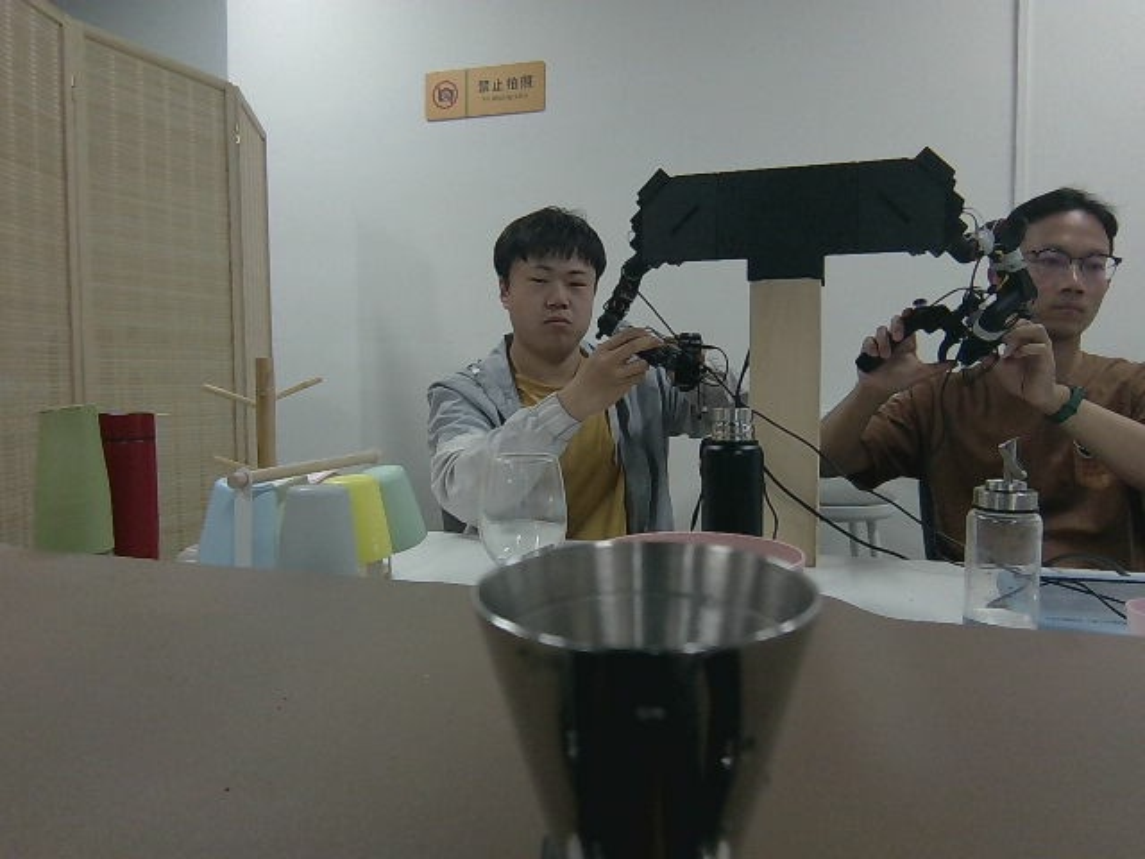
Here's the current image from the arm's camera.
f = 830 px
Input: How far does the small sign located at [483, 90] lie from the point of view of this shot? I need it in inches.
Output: 102.0 in
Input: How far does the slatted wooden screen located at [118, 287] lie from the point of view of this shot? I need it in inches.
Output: 65.2 in
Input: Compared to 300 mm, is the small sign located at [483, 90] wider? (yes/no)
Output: No
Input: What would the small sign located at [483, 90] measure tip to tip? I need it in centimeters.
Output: 40.2 cm
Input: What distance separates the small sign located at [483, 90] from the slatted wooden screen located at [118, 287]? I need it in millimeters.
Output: 1368 mm
